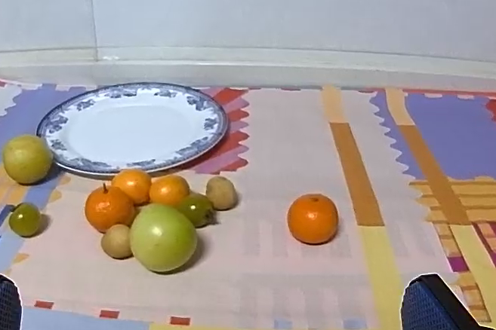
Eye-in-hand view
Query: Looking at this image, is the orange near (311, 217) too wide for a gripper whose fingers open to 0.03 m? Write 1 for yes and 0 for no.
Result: 1
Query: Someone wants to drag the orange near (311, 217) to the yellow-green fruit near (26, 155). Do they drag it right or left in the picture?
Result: Left
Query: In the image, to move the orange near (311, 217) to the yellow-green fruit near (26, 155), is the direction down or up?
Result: Up
